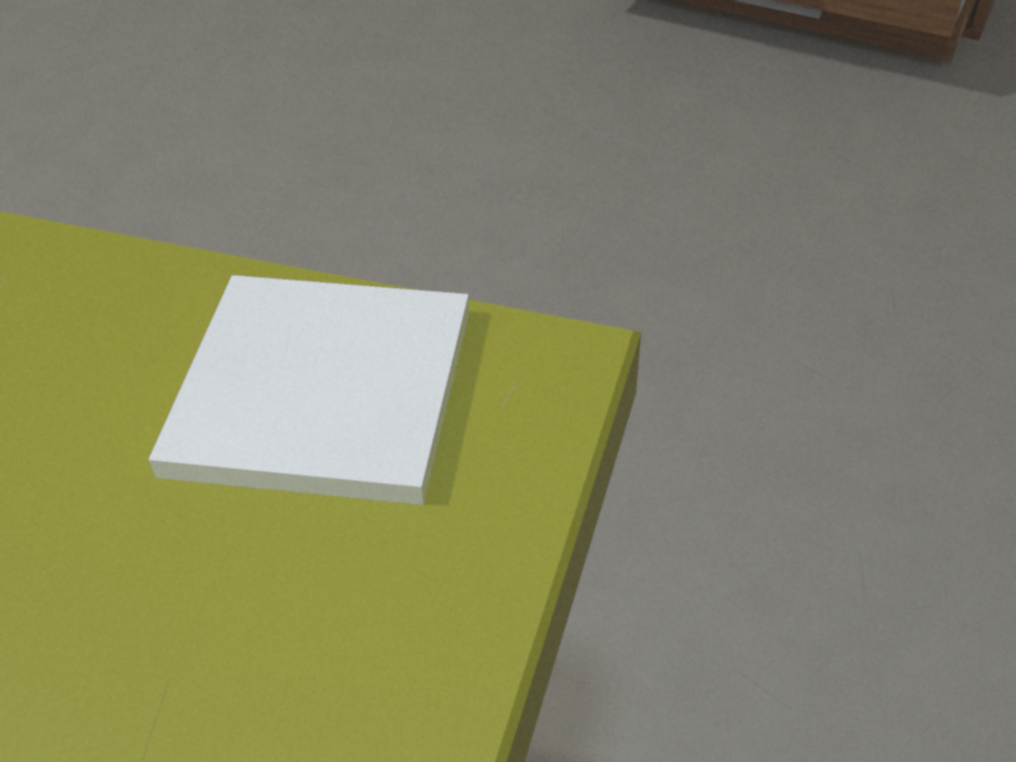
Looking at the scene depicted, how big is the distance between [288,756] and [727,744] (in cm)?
73.6

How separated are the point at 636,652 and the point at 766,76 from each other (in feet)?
2.930

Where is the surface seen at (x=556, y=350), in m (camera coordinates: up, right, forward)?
(0.008, 0.013, 0.325)

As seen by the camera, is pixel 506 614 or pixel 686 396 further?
pixel 686 396

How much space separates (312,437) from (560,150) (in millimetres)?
1205

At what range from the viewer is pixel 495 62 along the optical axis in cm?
159.9

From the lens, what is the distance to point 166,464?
0.292m

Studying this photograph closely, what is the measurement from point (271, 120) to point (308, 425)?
4.239 ft

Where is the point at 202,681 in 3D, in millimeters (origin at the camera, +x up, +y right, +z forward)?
(-66, -67, 257)

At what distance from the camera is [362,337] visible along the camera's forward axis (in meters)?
0.319

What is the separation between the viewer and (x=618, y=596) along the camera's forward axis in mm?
1011

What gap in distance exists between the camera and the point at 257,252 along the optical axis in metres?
1.336

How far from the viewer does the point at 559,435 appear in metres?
0.303

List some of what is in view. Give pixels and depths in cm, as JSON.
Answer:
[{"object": "tile", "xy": [317, 390], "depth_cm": 30.6}]

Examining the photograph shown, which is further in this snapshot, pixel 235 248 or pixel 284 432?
pixel 235 248

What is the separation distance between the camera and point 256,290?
1.095 feet

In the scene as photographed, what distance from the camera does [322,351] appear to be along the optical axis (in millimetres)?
316
